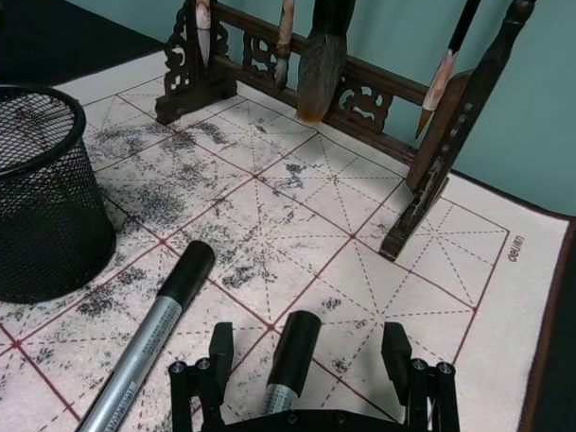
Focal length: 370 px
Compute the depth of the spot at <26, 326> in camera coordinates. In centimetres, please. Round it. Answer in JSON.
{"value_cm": 21}
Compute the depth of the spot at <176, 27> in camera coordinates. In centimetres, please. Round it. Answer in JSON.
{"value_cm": 32}
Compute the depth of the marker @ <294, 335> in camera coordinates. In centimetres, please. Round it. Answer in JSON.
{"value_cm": 20}
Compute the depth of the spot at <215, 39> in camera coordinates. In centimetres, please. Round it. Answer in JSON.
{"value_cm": 33}
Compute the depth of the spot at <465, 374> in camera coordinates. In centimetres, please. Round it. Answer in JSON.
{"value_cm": 21}
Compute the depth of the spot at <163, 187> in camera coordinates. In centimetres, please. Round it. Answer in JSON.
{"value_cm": 30}
